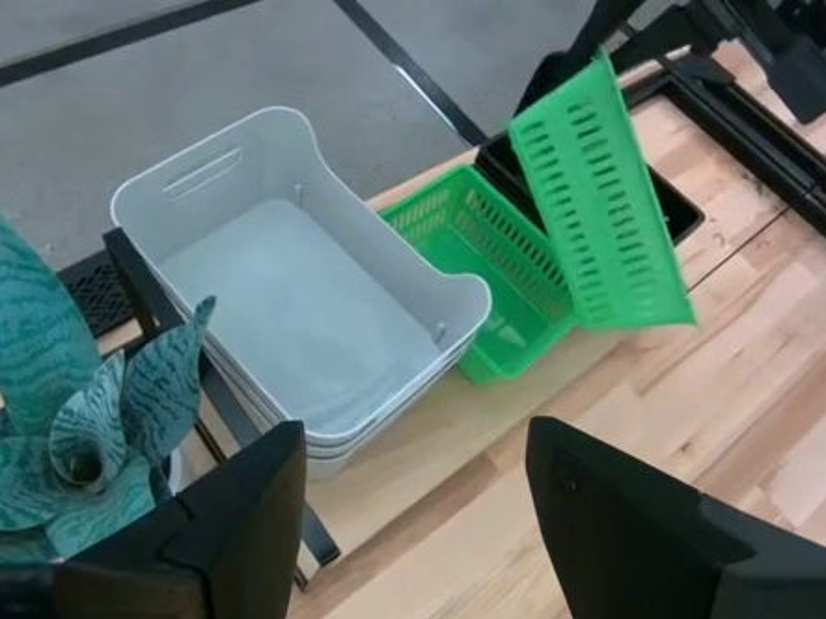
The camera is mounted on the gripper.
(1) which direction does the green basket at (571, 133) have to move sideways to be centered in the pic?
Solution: Left.
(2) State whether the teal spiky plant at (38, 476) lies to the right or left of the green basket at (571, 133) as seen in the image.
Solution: Left.
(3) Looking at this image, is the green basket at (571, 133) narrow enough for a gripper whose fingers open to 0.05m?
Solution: No.
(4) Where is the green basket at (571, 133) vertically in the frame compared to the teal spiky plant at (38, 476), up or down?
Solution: Up.
